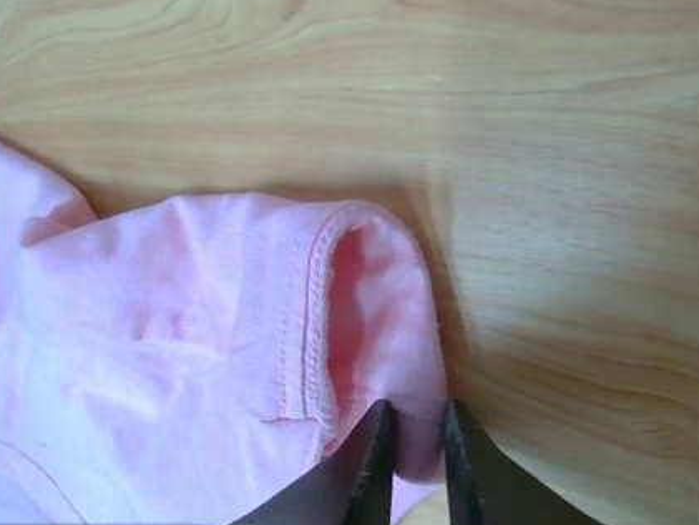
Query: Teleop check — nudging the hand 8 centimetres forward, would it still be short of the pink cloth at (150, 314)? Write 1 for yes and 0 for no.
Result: 0
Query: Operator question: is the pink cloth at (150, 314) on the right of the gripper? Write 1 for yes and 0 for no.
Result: 0
